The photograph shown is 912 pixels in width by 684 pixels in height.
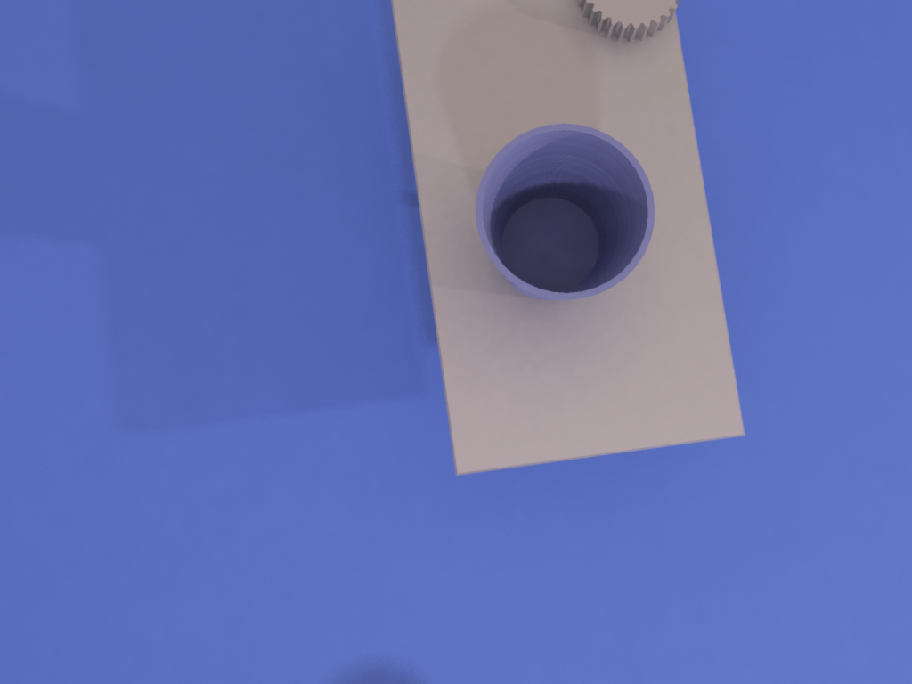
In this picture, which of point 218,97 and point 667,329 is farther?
point 218,97

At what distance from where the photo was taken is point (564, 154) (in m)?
0.538

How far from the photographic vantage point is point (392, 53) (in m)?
0.693

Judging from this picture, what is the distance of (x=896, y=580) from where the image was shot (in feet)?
2.169

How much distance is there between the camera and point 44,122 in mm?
688

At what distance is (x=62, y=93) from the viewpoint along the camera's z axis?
0.690m

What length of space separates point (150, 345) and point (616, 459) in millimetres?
274

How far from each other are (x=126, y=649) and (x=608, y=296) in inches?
13.06

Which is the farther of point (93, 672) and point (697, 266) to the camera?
point (93, 672)

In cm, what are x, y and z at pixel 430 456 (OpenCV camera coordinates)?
(-1.4, 6.5, 66.8)

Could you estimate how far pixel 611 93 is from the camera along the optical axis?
600 millimetres

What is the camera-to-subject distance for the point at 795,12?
0.697m

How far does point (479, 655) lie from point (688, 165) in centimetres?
29.1

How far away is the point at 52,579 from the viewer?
660 mm

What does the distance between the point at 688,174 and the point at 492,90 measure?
109mm

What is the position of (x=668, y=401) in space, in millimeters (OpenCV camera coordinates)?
(105, 29, 583)

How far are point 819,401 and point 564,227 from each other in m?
0.197

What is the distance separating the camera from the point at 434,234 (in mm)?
592

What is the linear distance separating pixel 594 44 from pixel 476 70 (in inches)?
2.44

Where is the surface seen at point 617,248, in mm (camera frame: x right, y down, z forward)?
(76, -44, 550)
